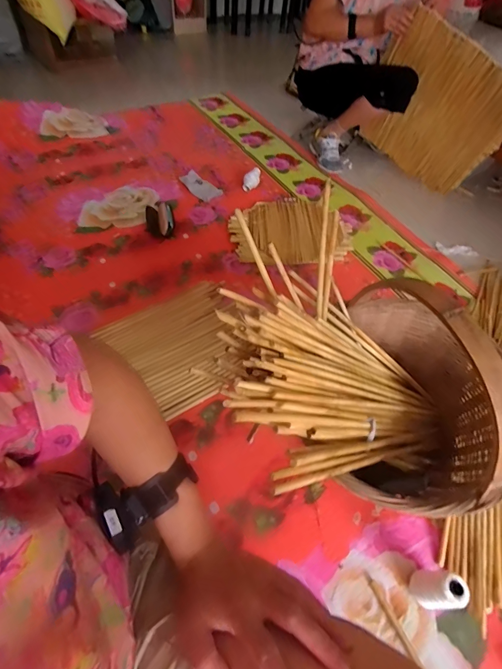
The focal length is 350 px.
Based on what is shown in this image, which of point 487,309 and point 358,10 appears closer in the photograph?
point 487,309

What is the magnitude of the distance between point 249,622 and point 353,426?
352 mm

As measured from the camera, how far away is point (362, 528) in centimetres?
72.3

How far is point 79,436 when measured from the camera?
9.11 inches

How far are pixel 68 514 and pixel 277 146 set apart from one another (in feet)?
5.653

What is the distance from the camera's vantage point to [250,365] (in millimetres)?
527

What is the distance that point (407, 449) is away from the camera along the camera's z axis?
0.693 meters

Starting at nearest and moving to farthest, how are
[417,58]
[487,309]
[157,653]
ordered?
[157,653]
[487,309]
[417,58]

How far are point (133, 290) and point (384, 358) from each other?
0.718 m

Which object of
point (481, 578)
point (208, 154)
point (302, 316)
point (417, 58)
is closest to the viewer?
point (302, 316)

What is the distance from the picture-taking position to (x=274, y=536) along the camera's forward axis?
698 mm

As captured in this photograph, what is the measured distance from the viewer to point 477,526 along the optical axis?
0.704m

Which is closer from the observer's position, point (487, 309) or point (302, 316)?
point (302, 316)

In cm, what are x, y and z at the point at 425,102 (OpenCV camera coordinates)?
(64.9, -87.0, 128.3)

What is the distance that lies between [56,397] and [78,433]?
3.6 centimetres

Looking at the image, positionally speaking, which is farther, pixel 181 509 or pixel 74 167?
pixel 74 167

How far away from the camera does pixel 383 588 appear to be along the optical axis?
2.199 feet

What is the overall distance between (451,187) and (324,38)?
0.781 m

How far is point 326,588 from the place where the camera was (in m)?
0.658

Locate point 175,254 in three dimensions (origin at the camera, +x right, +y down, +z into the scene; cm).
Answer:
(-25.6, -27.0, 115.5)

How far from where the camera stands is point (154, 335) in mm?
951

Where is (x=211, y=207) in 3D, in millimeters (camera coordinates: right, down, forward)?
(-153, -480, 1293)

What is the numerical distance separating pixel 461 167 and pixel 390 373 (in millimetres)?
1053
